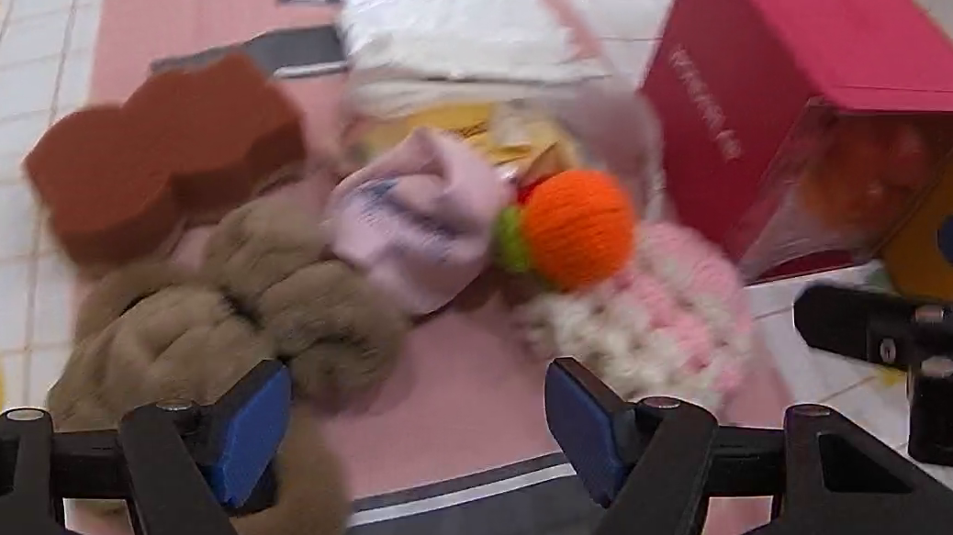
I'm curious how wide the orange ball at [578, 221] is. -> Roughly 4.0 cm.
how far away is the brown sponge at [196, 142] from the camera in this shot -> Its depth is about 27.9 cm.
